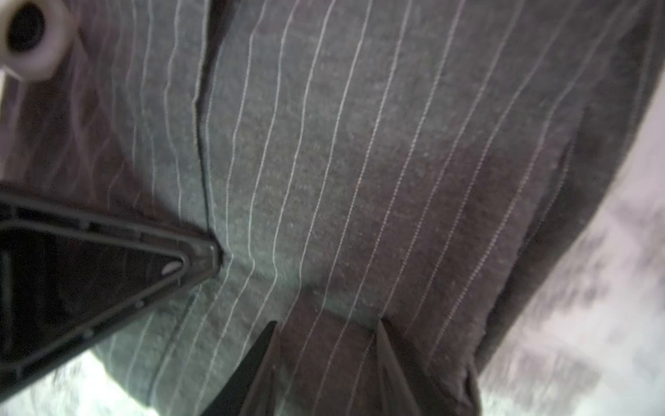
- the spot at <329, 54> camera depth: 0.083m.
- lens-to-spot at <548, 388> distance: 0.085m.
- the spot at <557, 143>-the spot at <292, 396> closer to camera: The spot at <557, 143>.
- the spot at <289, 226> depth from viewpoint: 0.098m.
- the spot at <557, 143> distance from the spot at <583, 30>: 0.029m.
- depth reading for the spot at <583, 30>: 0.065m.
